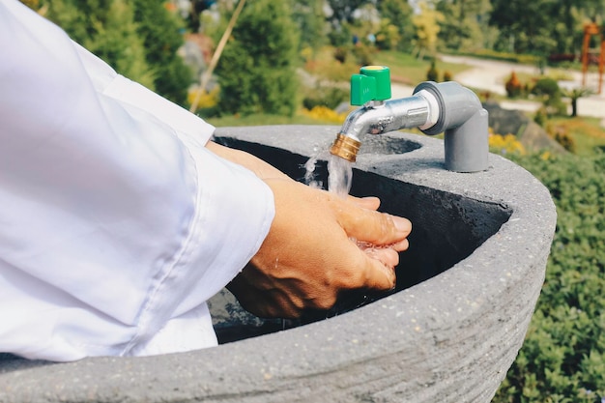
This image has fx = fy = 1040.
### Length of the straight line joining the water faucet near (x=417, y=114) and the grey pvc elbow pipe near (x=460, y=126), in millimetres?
Approx. 58 millimetres.

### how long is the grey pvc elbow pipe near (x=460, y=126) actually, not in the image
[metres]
Approx. 0.078 metres.

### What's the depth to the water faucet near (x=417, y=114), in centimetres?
Approx. 81.7 centimetres.

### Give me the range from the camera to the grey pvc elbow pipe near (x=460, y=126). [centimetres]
Approx. 85.8 centimetres.

